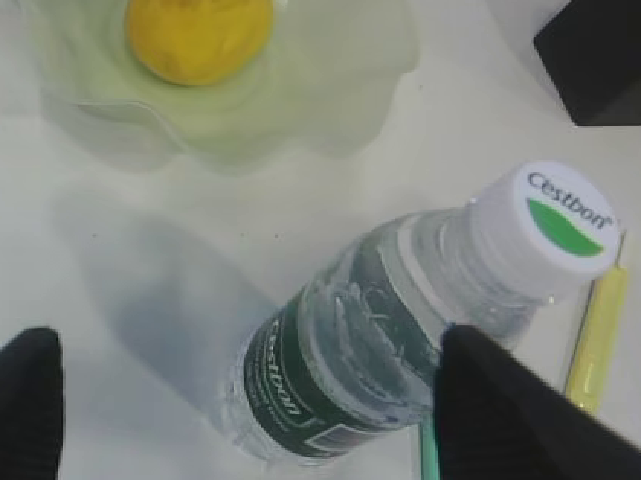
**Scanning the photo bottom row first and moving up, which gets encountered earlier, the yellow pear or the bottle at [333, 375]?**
the bottle

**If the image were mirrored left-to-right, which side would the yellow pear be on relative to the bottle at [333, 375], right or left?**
right

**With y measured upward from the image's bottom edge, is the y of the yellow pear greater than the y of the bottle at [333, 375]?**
yes

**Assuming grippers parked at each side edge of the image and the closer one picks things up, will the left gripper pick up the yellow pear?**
yes

